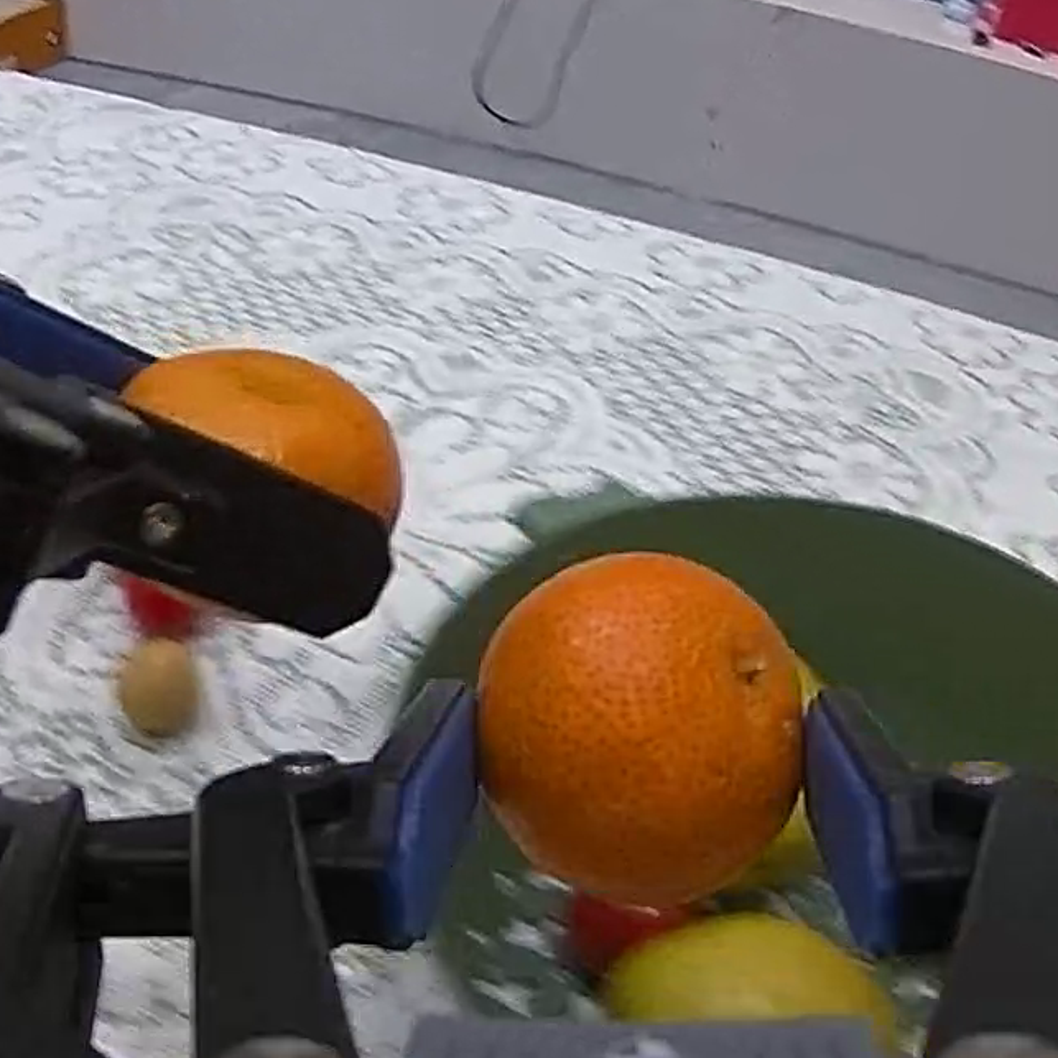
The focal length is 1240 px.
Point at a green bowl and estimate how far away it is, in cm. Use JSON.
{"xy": [969, 654], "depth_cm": 32.9}
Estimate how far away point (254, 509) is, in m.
0.14
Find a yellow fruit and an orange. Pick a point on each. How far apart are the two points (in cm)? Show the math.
Yellow fruit: at (749, 966), depth ≈ 23.5 cm
Orange: at (640, 691), depth ≈ 13.9 cm
Offset across the image ≈ 8.3 cm
Depth offset = 23.5 − 13.9 = 9.6 cm
Total distance = √(offset across the image² + depth offset²) = √(8.3² + 9.6²) = 12.7 cm
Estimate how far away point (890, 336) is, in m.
0.60
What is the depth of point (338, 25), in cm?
178.3
